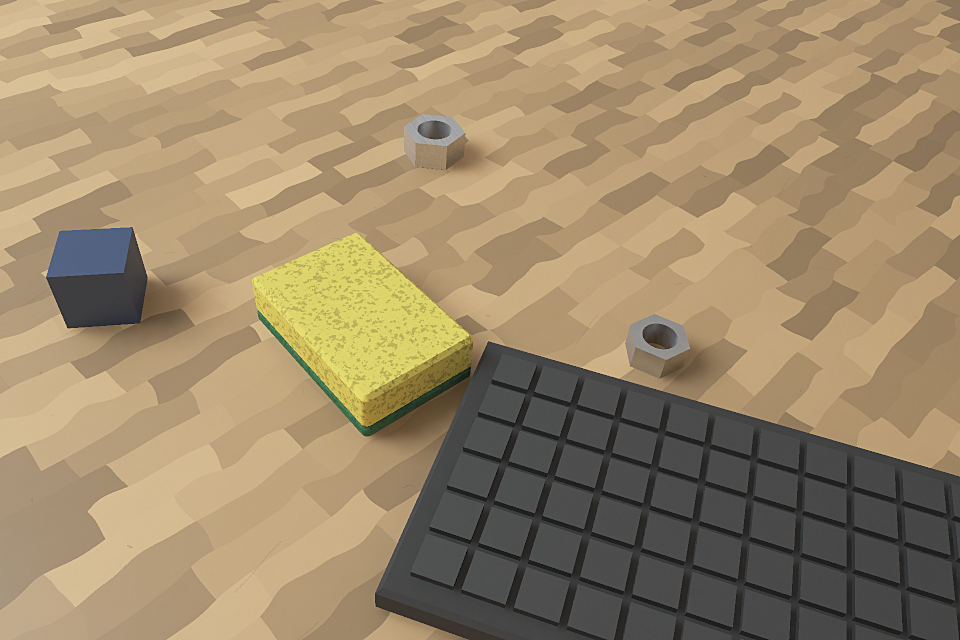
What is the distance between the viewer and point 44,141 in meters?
0.477

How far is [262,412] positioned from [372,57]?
0.320 meters

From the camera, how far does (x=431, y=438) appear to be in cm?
34.5

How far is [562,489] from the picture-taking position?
0.312 metres

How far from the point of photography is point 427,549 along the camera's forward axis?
0.952ft

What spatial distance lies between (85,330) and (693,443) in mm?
278

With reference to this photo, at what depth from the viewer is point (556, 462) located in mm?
324

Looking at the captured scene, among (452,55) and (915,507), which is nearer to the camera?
(915,507)

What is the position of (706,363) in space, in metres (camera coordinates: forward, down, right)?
(0.387, 0.021, 0.108)

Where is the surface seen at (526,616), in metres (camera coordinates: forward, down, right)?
(0.278, 0.102, 0.016)

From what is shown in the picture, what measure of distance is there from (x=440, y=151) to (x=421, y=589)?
0.893 ft

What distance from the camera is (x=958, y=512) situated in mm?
317

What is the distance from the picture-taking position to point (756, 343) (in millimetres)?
399

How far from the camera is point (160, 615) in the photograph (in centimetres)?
28.4

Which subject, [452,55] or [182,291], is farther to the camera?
[452,55]

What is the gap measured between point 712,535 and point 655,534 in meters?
0.022

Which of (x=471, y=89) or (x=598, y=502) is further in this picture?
(x=471, y=89)

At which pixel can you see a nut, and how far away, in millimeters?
[661,337], 390 millimeters

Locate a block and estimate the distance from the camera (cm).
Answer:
(98, 277), 35.7 cm
